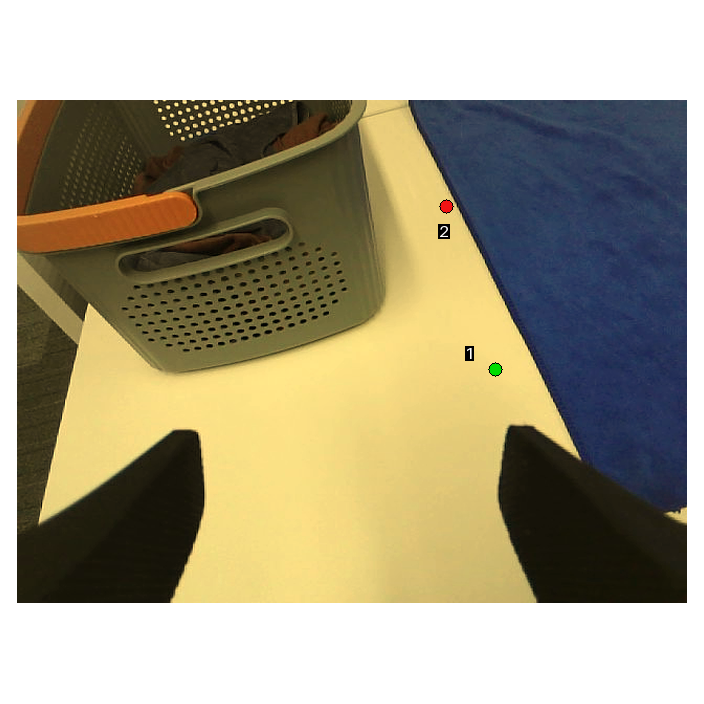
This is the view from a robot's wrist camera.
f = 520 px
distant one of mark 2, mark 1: Mark 2
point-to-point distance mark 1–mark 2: 21.1 cm
